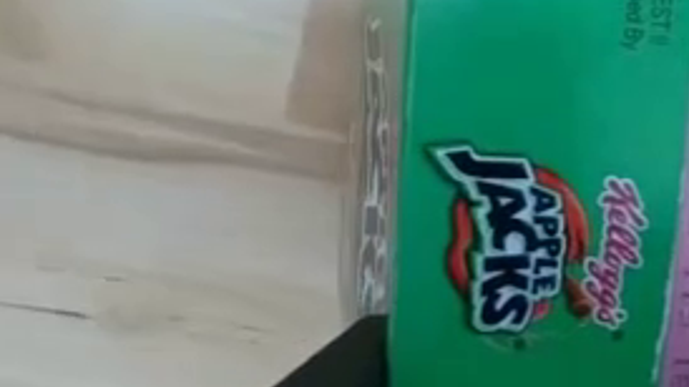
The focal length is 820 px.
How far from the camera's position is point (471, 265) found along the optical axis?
8.9 centimetres

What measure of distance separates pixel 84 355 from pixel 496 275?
0.580ft

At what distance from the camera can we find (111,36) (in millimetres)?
221

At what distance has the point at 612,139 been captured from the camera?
0.086m

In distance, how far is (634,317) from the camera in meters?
0.088

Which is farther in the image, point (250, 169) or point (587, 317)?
point (250, 169)

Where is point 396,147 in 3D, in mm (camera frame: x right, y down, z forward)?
(6, -5, 90)

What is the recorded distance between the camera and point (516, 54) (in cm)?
8.6

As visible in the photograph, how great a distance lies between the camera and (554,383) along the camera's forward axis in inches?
3.51

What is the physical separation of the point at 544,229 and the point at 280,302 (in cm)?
15.4

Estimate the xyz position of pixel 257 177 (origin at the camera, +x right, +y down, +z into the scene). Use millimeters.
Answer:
(-23, -4, 227)

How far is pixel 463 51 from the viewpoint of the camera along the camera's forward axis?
0.285ft

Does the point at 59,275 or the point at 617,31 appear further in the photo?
the point at 59,275

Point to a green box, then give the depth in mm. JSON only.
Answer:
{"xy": [562, 310], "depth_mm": 88}

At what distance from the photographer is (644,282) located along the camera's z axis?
0.287 ft

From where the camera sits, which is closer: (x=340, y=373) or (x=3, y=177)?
(x=340, y=373)

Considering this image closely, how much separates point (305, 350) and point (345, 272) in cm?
3.7

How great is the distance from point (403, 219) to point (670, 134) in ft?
0.101
